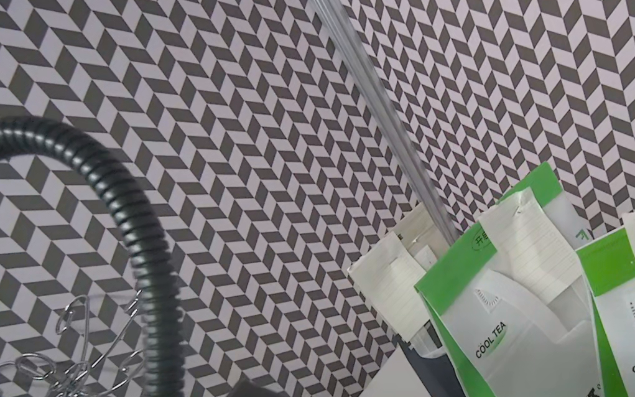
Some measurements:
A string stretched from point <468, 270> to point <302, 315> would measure 42.0 cm.
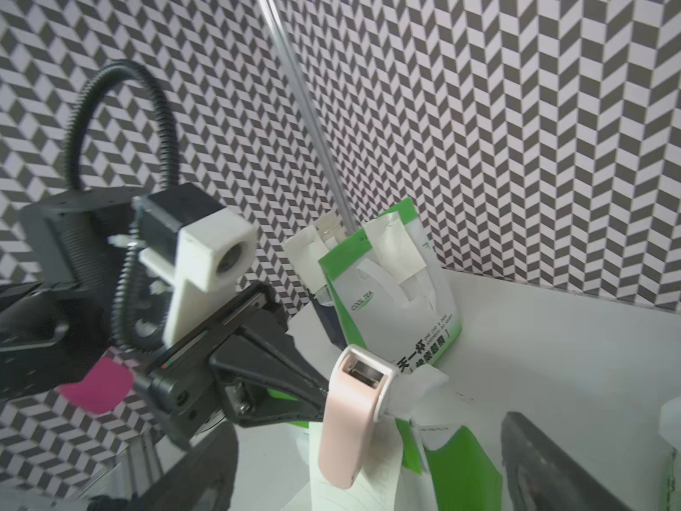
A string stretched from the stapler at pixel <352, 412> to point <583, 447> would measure 39.7 cm.
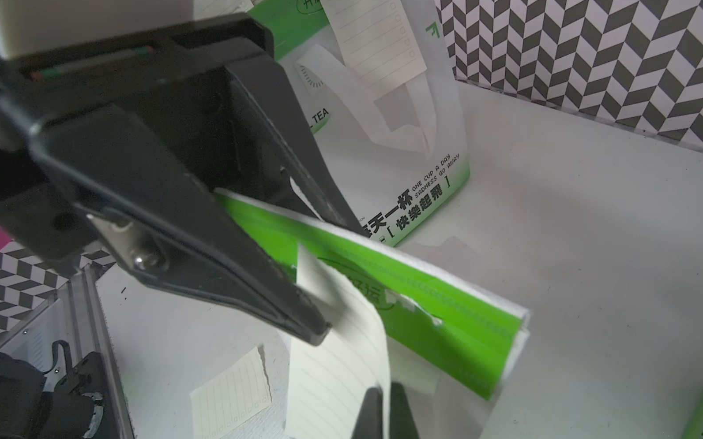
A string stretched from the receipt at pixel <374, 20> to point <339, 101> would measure 6.8 cm.
